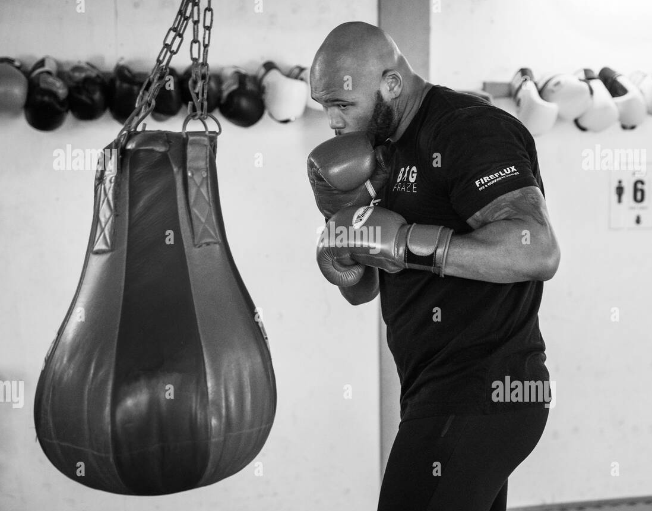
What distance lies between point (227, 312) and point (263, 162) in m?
1.39

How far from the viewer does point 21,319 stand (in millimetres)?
2524

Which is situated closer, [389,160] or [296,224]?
[389,160]

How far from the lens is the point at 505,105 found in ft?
9.11

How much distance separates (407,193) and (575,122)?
5.47 ft

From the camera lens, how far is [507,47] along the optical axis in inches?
109

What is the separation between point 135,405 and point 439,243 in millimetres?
607

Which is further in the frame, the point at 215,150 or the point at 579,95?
the point at 579,95

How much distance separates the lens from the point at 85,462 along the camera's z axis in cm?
125

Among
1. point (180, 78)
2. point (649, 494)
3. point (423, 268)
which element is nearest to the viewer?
point (423, 268)

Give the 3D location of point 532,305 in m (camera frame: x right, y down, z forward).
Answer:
(0.42, 0.10, 1.40)

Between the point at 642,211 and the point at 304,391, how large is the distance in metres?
1.62

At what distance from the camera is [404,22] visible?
2.66 metres

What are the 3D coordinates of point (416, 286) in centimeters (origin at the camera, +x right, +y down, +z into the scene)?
(19, 6, 141)

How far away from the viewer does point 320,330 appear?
273cm

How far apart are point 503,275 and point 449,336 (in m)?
0.20

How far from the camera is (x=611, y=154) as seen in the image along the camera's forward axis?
286cm

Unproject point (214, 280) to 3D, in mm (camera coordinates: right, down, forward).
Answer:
(-212, 48, 1333)

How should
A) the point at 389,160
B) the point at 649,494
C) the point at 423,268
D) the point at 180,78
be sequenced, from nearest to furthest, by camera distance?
1. the point at 423,268
2. the point at 389,160
3. the point at 180,78
4. the point at 649,494

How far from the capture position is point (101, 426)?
1.22 meters

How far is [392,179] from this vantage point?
1482mm

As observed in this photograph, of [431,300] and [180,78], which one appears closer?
[431,300]

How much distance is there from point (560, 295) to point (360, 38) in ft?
5.97
